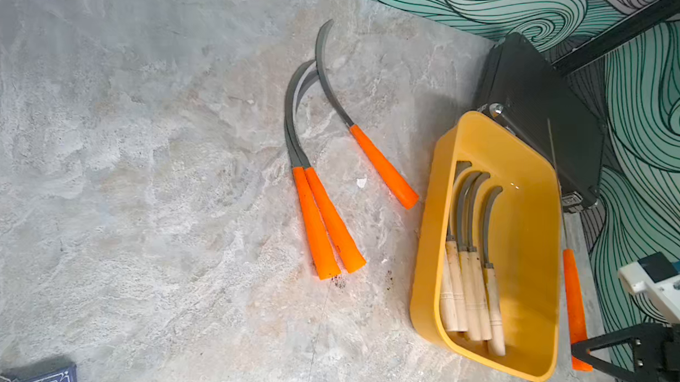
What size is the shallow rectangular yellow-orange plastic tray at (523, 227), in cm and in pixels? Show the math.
True span ≈ 35.3 cm
Opposite edges: (479, 362), (509, 132)
Apparent span = √((509 - 479)² + (362 - 132)²) = 232 px
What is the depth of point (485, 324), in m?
0.57
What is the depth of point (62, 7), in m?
0.41
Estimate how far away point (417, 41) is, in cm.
66.7
